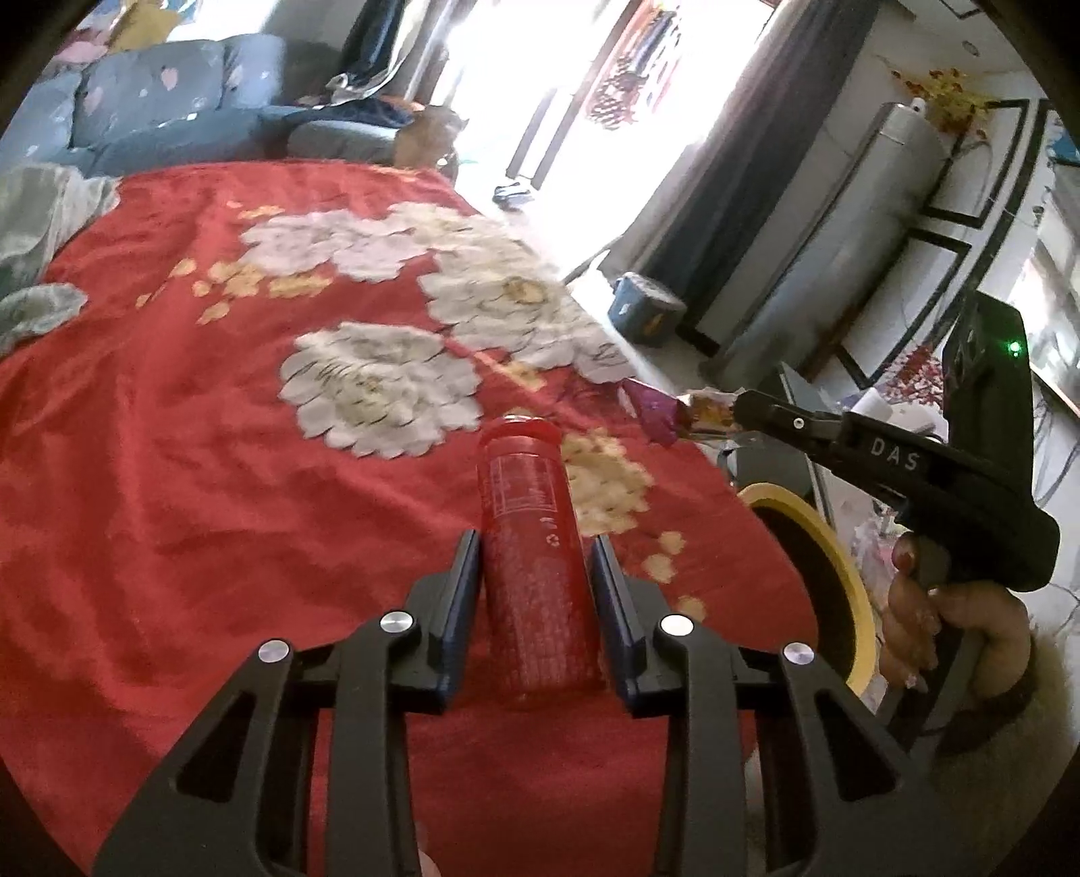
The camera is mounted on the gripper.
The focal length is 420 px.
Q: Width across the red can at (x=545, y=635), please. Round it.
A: Something like 0.03 metres.
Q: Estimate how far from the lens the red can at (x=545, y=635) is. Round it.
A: Roughly 0.09 metres.
